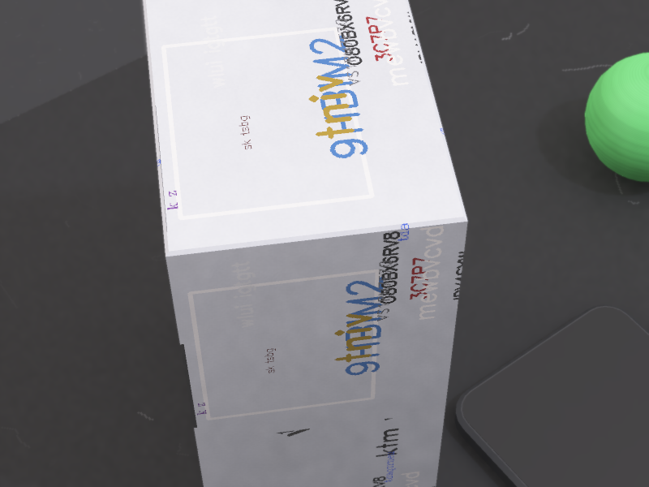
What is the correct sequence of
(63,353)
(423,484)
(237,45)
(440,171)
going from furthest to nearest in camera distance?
(63,353), (423,484), (237,45), (440,171)

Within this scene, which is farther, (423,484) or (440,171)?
(423,484)

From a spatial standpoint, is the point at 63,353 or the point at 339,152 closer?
the point at 339,152

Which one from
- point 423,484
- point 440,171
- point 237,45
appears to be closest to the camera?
point 440,171

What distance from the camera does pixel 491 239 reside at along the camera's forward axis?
481 millimetres

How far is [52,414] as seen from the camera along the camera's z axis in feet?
1.435

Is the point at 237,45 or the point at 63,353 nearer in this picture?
the point at 237,45

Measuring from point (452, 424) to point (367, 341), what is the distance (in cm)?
11.3

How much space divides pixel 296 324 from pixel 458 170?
0.195m

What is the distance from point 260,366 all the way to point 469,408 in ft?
0.380

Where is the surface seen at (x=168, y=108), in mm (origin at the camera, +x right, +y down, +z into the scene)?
(-37, -32, 320)

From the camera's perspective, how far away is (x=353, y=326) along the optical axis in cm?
32.5

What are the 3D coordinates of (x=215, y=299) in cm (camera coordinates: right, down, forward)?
(-2.5, 1.3, 30.8)

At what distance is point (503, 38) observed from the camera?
1.788 ft

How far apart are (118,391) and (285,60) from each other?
0.158 meters

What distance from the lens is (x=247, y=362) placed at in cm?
33.0

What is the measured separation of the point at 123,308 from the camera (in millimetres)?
463

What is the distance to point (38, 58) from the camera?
4.790 ft

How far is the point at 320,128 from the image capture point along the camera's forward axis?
0.315 m

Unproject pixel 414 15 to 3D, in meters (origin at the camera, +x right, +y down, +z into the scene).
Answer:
(0.037, -0.094, 0.554)

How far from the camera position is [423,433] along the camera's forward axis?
1.215 feet

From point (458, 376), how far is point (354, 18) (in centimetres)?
15.1

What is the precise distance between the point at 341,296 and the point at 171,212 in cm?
4.5
